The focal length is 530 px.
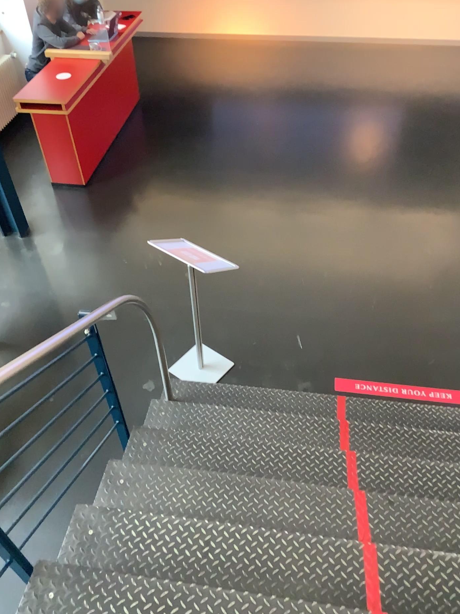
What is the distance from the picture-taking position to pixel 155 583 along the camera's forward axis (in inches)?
69.7

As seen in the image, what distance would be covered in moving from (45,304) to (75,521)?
2403mm

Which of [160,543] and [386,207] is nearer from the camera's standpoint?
[160,543]

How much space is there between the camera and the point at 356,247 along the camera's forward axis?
14.9 ft

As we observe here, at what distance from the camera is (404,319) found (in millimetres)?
3922

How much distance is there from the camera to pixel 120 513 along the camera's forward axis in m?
2.16

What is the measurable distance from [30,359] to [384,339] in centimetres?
277

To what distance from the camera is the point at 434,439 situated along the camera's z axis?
2.84 m

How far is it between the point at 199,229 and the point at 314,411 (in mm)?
2180

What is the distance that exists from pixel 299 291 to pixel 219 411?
4.82ft

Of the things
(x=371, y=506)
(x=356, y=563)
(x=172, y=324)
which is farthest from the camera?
(x=172, y=324)

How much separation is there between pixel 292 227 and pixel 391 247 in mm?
882

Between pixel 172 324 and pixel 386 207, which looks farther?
pixel 386 207

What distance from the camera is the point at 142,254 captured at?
4.52 metres

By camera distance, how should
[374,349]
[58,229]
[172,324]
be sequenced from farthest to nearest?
1. [58,229]
2. [172,324]
3. [374,349]

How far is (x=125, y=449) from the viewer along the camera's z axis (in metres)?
2.70

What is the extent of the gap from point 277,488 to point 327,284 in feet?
7.20

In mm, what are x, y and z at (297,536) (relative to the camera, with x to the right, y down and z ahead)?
(258, 878, 2040)

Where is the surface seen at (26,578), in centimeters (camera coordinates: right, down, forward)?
(-68, 91, 179)

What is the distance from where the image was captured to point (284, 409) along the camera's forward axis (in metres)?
3.14

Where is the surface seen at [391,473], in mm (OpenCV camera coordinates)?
(754, 777, 2473)

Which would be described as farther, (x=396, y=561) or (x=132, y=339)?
(x=132, y=339)

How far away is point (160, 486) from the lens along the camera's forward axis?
2.35 meters
